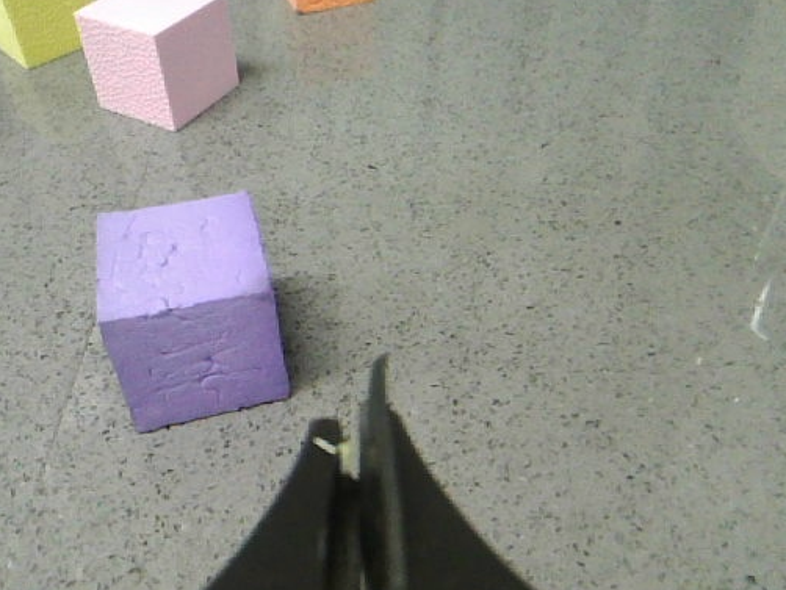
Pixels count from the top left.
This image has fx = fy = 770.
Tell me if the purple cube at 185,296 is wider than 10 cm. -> no
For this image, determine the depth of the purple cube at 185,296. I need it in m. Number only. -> 0.259
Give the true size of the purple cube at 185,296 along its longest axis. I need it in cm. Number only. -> 8.0
